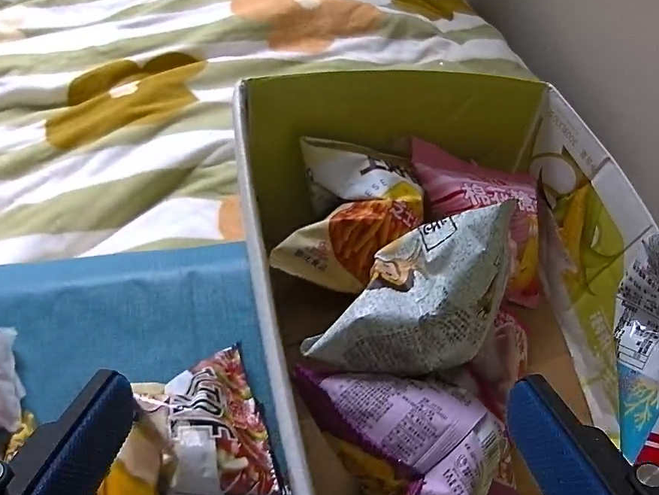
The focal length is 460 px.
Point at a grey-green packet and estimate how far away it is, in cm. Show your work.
Pixel: (421, 306)
Edge pixels: (369, 373), (511, 202)
Span in pixels = √((511 − 369)² + (373 − 202)²) = 222 px
True span ≈ 10.7 cm
Depth = focal length × true span ÷ span in pixels = 460 × 10.7 ÷ 222 = 22.2 cm
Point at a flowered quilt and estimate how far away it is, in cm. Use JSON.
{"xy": [22, 88], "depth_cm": 64.6}
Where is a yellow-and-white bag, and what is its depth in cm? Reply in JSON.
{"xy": [361, 208], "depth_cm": 27.6}
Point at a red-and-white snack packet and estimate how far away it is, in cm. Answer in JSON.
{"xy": [218, 426], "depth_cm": 20.8}
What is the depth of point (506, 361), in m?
0.26
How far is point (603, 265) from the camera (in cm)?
28.7
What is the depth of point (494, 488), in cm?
20.0
